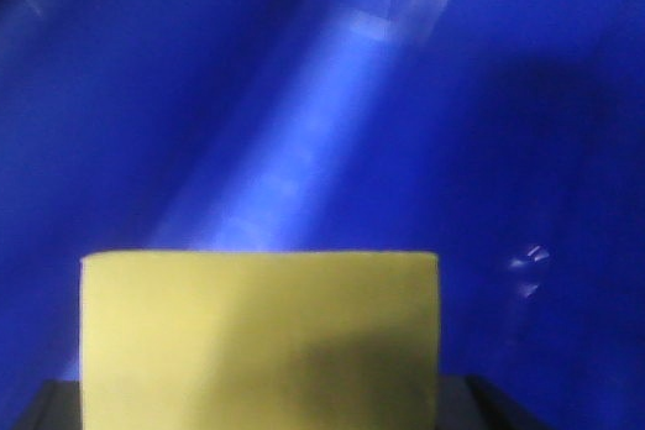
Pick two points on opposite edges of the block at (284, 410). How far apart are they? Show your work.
True size ≈ 5.2 cm
Edge pixels: (82, 410), (435, 410)
Apparent size = 435 − 82 = 353 px
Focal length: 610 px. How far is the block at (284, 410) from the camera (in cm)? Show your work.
Depth = focal length × true size / apparent size = 610 × 5.2 / 353 = 9.0 cm
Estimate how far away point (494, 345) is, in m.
0.328
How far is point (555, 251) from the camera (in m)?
0.356
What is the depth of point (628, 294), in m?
0.345
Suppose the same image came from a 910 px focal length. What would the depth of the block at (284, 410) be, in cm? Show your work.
Depth = focal length × true size / apparent size = 910 × 5.2 / 353 = 13.4 cm
